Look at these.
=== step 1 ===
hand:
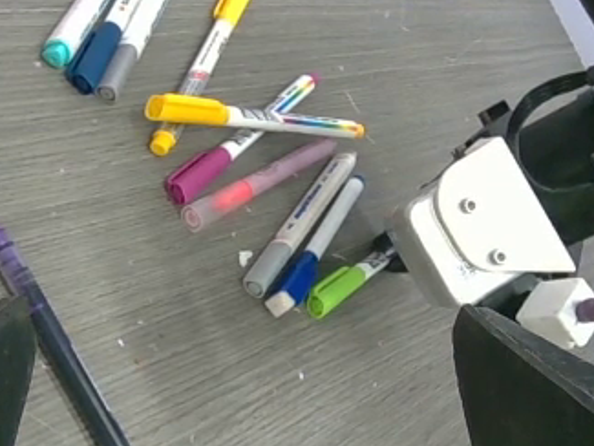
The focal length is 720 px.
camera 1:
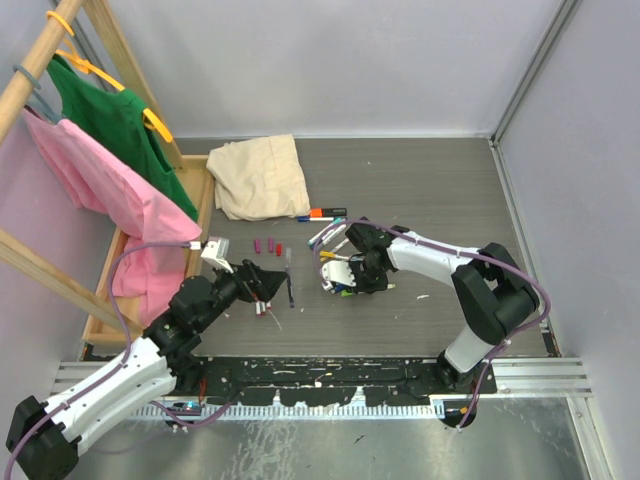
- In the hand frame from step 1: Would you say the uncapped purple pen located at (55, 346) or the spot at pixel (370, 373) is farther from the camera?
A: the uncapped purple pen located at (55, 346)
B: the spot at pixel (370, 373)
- B
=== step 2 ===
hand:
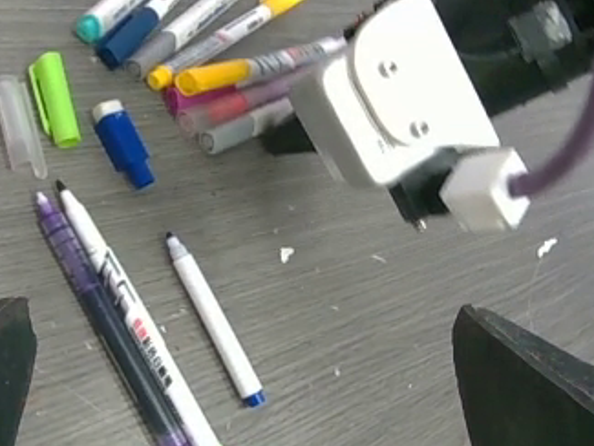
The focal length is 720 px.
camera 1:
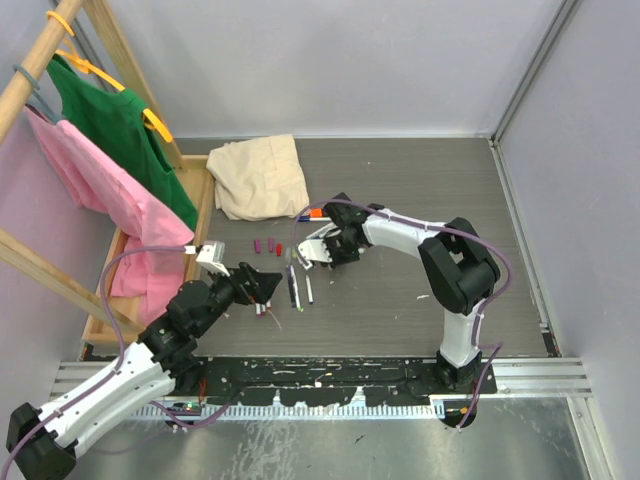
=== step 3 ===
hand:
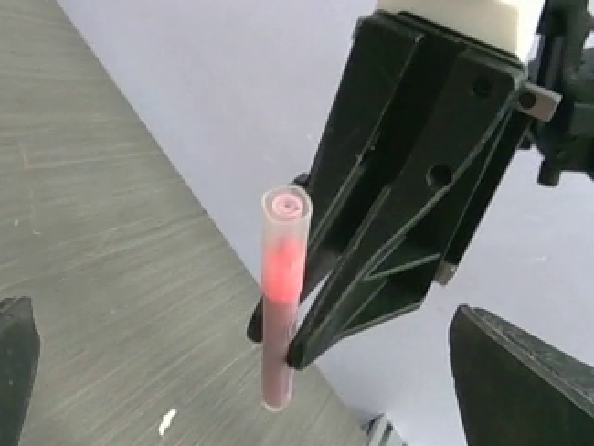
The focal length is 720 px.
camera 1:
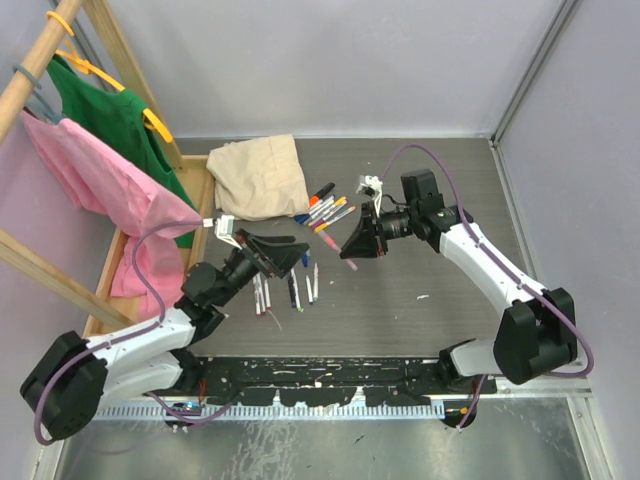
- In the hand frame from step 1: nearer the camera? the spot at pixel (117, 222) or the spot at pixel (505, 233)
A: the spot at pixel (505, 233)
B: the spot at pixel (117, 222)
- A
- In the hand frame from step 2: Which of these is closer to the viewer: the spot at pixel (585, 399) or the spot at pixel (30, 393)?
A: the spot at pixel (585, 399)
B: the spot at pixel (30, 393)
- A
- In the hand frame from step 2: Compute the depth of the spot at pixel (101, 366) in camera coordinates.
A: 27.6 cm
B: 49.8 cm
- A
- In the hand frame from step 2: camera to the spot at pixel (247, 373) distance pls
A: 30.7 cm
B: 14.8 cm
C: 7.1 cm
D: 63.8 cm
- A
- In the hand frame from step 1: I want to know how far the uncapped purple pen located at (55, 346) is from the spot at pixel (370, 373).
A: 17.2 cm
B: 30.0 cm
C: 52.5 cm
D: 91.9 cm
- A
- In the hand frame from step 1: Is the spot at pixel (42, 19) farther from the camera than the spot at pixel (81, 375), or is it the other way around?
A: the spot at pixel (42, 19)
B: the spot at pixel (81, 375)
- A
